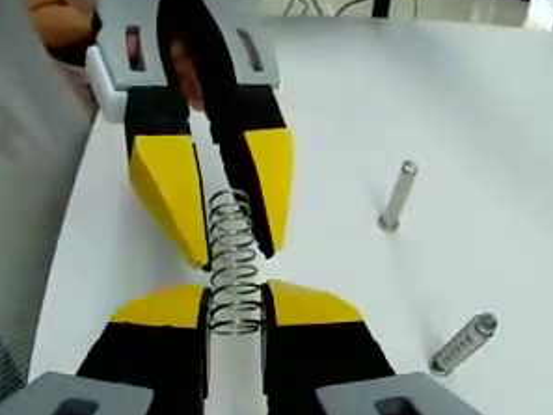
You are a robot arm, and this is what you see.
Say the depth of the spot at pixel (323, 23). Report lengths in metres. 0.57 metres
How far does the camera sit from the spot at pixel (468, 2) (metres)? 3.41 metres
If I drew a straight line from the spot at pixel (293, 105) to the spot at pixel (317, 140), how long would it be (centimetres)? 6 centimetres
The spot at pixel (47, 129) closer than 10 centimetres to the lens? Nope
